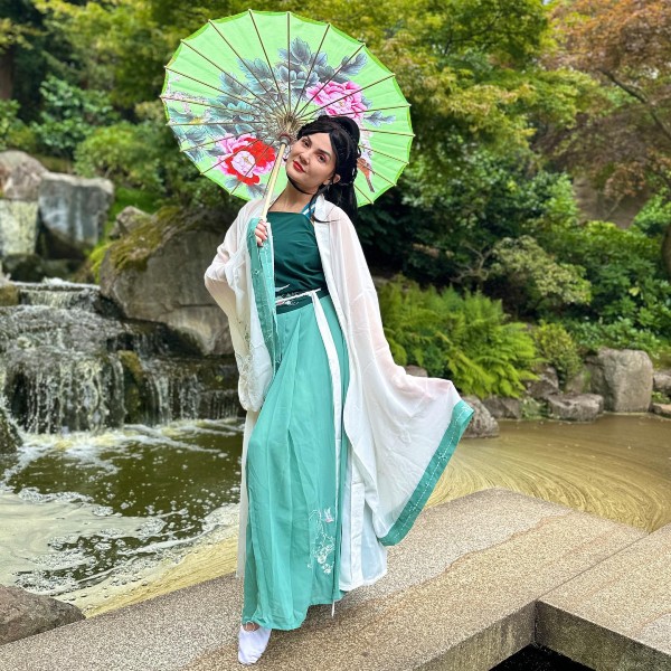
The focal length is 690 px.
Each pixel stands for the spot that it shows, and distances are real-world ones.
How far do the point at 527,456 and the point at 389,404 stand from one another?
13.8 ft

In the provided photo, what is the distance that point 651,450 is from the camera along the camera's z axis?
663 centimetres

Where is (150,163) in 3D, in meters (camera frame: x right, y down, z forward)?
(-2.68, -2.49, 9.96)

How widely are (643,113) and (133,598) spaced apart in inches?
378

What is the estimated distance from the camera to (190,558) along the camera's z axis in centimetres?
396

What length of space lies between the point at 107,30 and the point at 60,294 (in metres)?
3.76

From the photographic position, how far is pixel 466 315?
28.6 feet

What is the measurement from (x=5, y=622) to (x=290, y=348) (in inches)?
60.0

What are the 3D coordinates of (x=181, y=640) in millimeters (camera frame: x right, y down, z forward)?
(-523, 1036, 2340)

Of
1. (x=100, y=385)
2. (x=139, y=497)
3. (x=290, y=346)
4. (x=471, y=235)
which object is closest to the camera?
(x=290, y=346)

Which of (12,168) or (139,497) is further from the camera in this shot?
(12,168)

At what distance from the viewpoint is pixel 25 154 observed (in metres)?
14.1

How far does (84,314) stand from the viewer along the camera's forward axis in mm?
9195

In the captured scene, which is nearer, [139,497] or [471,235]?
[139,497]

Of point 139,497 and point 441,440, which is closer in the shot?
point 441,440

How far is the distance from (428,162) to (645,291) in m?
4.20

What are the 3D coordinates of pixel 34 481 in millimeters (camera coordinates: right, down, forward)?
(-2322, 1124, 5301)

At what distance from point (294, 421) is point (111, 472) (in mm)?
3831

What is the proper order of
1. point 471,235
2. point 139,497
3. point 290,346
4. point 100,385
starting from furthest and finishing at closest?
point 471,235, point 100,385, point 139,497, point 290,346

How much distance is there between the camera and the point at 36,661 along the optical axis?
2.19 m

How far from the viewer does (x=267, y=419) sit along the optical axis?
2.23 m

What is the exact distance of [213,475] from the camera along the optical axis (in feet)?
18.2

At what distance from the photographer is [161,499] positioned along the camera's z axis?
496cm
